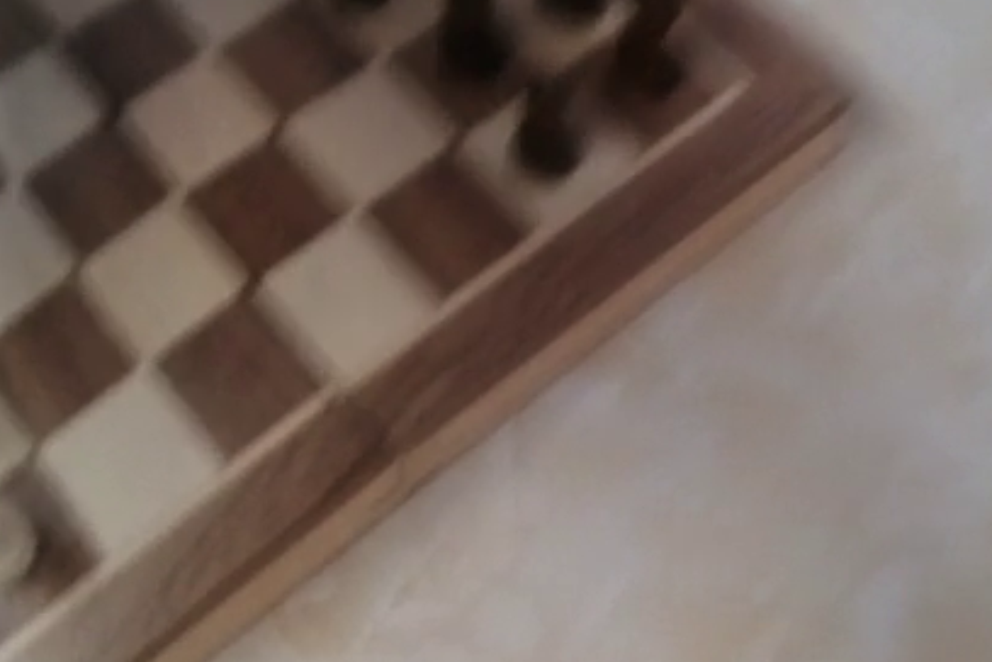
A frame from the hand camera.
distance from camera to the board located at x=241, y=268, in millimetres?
270 millimetres.
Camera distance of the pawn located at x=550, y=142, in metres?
0.272 metres.
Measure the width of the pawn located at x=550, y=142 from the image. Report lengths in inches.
0.5 inches.
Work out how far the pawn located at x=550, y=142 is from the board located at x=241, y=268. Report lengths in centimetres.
7.4 centimetres.
